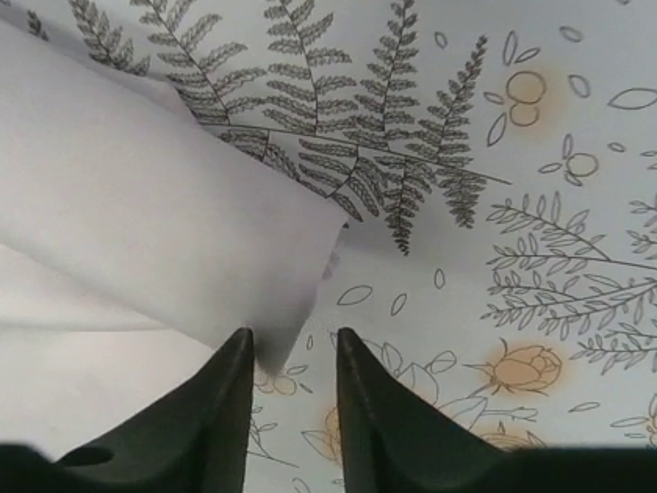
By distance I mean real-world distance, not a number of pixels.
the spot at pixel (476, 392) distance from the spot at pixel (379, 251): 6 cm
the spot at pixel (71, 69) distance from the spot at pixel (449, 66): 9 cm
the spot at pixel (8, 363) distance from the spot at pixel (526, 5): 18 cm
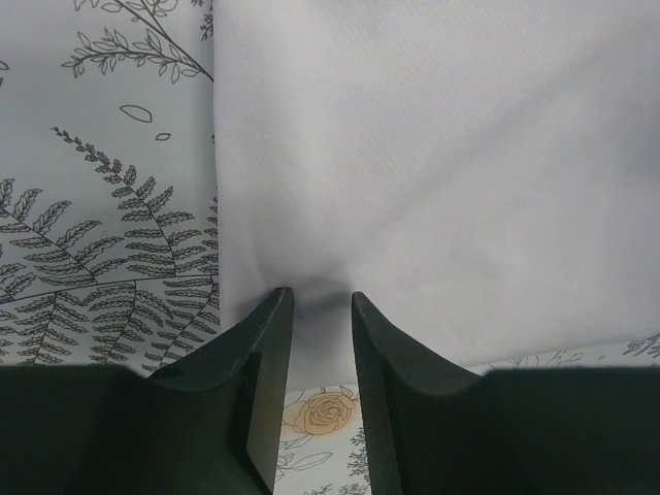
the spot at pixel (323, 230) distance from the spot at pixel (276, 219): 2 cm
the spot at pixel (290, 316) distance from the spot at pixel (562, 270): 13 cm
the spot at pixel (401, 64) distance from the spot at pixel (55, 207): 12 cm
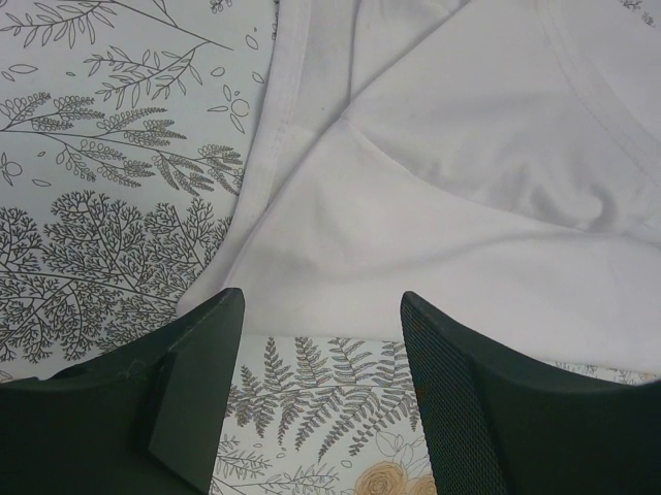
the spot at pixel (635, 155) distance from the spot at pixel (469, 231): 15 cm
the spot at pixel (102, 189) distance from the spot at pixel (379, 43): 15 cm
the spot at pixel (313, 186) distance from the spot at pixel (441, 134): 8 cm
